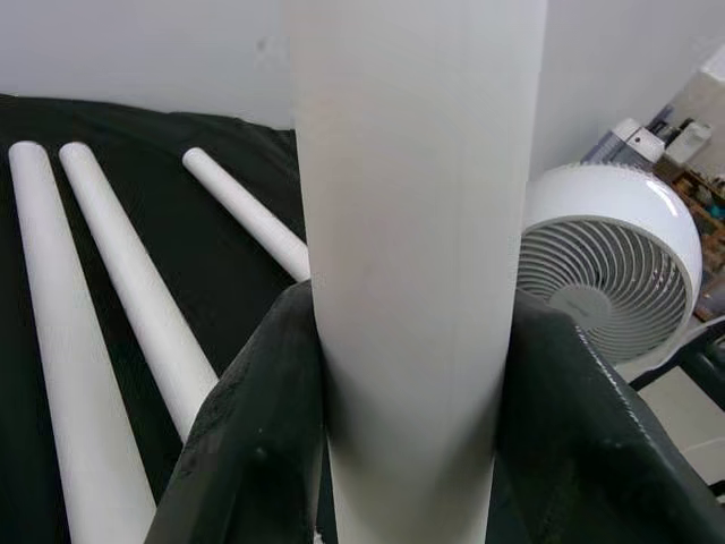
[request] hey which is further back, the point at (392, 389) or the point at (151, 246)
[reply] The point at (151, 246).
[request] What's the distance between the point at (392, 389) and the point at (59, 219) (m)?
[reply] 0.425 m.
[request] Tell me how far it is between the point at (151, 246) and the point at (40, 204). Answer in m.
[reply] 0.094 m.
